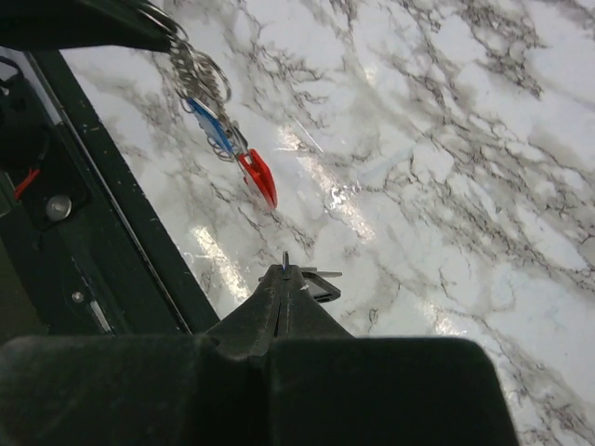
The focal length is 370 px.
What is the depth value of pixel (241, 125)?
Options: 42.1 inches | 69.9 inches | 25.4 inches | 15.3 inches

15.3 inches

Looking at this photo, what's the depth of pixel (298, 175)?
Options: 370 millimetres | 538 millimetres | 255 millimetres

370 millimetres

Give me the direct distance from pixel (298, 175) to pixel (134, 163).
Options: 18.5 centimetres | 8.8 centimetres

18.5 centimetres

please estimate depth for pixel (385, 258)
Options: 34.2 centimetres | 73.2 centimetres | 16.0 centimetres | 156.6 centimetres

34.2 centimetres

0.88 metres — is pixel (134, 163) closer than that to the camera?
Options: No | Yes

Yes

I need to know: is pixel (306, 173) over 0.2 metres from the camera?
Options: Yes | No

Yes

